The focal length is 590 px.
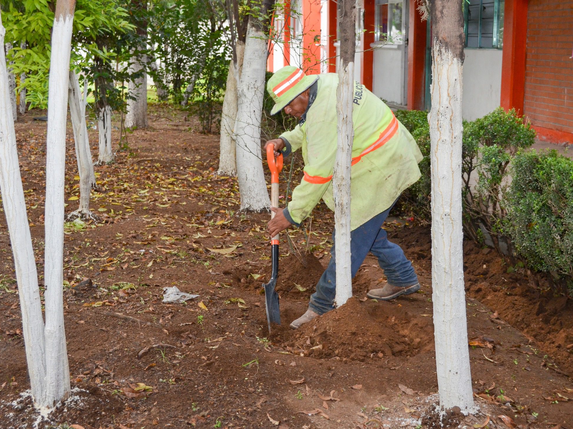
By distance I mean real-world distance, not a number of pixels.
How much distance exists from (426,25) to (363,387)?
43.1 feet

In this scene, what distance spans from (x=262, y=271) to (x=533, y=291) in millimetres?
2178

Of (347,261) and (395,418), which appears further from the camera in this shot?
(347,261)

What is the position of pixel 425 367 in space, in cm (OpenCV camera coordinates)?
(76, 84, 326)

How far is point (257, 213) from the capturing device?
22.3 ft

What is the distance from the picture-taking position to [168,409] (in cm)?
286

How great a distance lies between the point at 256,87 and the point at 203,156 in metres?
4.11

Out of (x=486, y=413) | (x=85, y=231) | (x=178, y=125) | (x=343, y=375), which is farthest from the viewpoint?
(x=178, y=125)

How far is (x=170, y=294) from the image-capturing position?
14.5ft

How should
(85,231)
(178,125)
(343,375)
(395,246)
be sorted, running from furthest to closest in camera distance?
(178,125) → (85,231) → (395,246) → (343,375)

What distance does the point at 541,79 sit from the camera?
10.8 m

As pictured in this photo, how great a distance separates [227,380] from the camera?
312 centimetres

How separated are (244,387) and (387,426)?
0.76m

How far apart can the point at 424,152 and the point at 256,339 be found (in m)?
2.82

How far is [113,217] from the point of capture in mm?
6646

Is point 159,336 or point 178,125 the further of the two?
point 178,125

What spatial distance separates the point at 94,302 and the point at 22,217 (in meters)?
1.69

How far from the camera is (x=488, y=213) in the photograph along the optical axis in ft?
16.3

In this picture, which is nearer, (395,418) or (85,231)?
(395,418)

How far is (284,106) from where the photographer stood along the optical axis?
12.6ft

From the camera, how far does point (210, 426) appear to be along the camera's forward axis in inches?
108

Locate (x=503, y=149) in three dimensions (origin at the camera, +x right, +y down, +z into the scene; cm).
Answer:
(182, -54, 496)

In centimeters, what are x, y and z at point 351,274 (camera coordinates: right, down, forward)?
(44, 40, 397)
